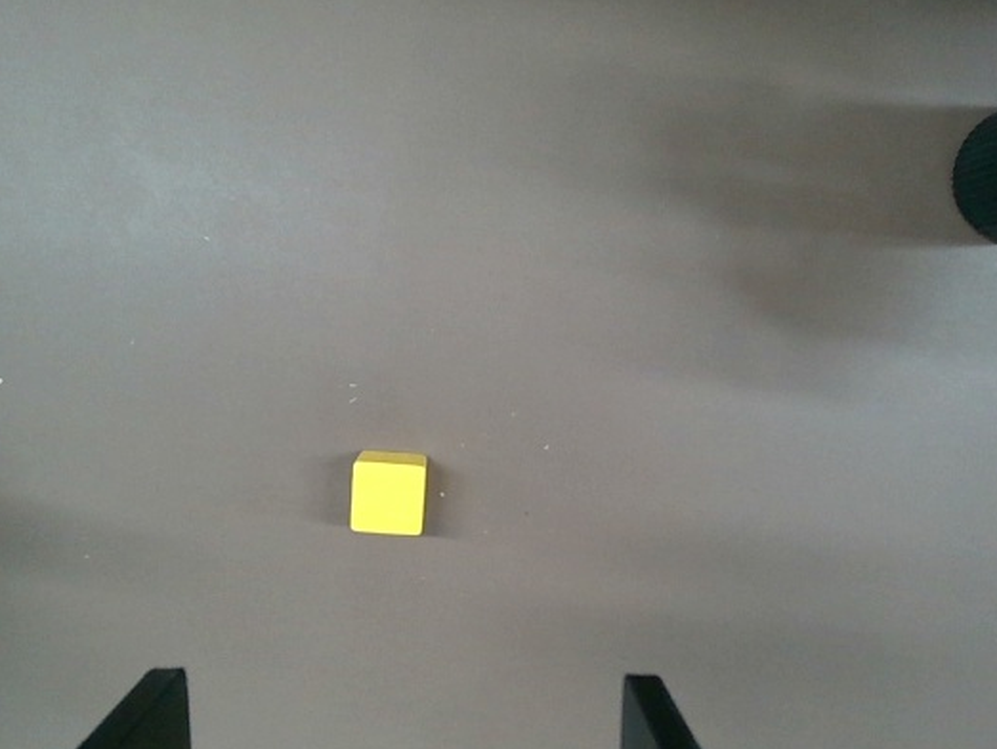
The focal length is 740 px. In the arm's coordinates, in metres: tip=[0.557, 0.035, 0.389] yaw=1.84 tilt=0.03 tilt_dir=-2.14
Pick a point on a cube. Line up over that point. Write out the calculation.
Cube: pixel (390, 478)
Spot straight below the gripper: (451, 453)
Gap right in the image ≈ -0.040 m
Gap up in the image ≈ -0.010 m
Image right, in the arm's axes = (cos(yaw), sin(yaw)) = (cos(1.84), sin(1.84)) = (-0.266, 0.964)
Image up, in the arm's axes = (-sin(yaw), cos(yaw)) = (-0.964, -0.266)
Move = gap right × image right + gap up × image up = -0.040 × (-0.266, 0.964) + (-0.010) × (-0.964, -0.266) = (0.020, -0.036) m
New position = tip + move = (0.557, 0.035) + (0.020, -0.036) = (0.577, -0.001) m
Distance to move = √(0.020² + (-0.036)²) = 0.041 m
Lined up already (within 0.02 m)? 0.041 ≥ 0.02, so no
